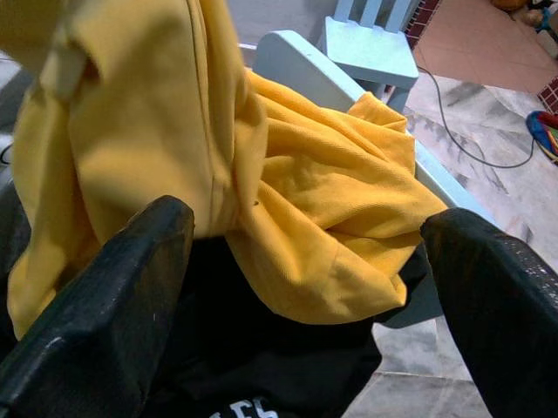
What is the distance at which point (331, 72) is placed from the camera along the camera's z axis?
365 mm

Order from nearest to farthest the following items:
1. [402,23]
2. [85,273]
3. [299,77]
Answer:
[85,273], [299,77], [402,23]

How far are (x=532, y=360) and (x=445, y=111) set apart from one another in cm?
156.4

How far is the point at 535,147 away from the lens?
4.690ft

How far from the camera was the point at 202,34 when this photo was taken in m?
0.149

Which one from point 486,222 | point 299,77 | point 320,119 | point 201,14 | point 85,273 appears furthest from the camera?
point 299,77

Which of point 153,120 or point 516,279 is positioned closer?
point 516,279

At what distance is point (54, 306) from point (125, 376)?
1.8 cm

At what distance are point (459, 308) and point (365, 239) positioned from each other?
0.519 feet

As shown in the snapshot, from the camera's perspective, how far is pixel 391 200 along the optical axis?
0.238 m

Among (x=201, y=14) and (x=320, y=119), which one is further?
(x=320, y=119)

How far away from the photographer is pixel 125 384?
63 mm

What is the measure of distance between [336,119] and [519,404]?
0.788 ft

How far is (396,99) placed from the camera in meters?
1.088

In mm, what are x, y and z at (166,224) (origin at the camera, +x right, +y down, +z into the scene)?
(-26, 4, 83)

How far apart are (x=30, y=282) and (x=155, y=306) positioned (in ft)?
0.453

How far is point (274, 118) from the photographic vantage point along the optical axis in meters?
0.248

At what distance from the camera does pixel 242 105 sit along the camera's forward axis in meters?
0.187

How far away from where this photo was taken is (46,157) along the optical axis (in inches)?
6.16

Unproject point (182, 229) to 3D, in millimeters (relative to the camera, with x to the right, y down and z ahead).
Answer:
(-24, 6, 89)

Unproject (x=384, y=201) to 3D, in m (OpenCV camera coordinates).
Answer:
(0.072, -0.004, 0.237)

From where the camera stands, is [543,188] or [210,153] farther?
[543,188]

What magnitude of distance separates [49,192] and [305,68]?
11.53 inches
